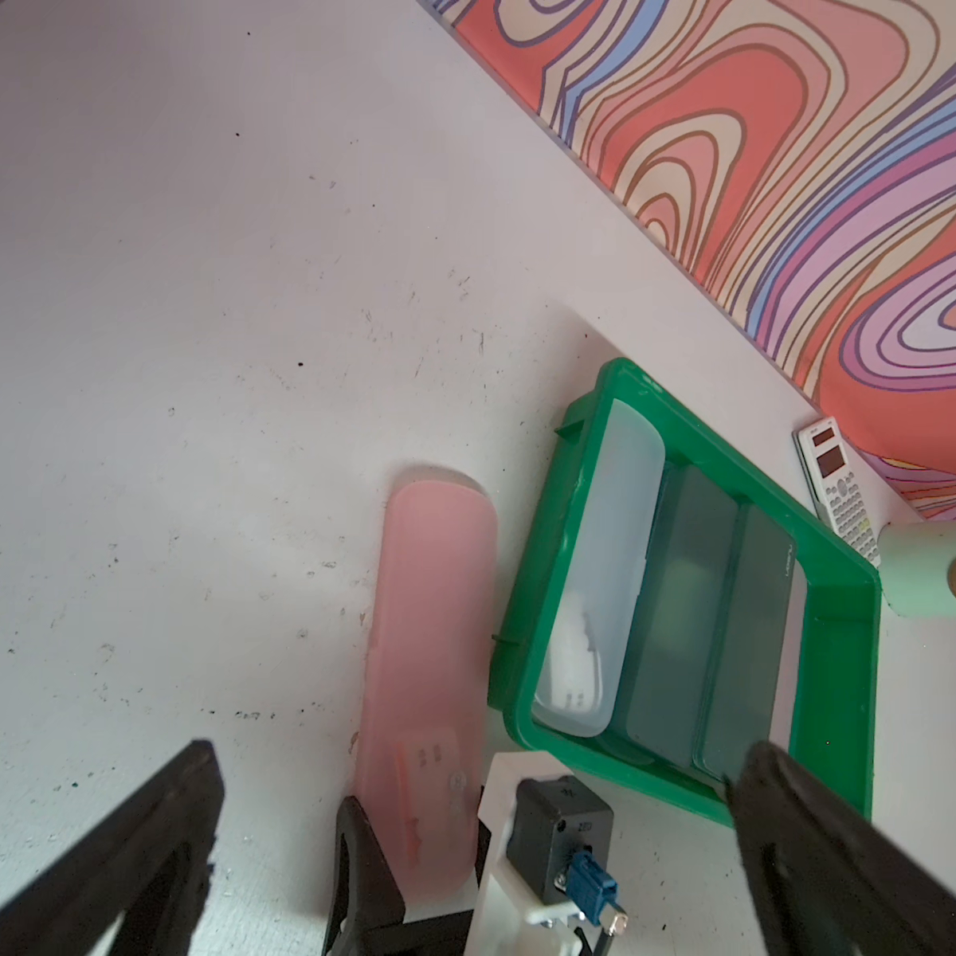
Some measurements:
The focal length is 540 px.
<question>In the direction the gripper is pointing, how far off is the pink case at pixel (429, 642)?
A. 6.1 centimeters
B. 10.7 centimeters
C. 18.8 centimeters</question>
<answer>C</answer>
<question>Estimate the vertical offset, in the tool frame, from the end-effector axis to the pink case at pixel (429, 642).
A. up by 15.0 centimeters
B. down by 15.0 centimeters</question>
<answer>B</answer>
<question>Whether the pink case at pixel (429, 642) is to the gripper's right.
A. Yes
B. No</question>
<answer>B</answer>
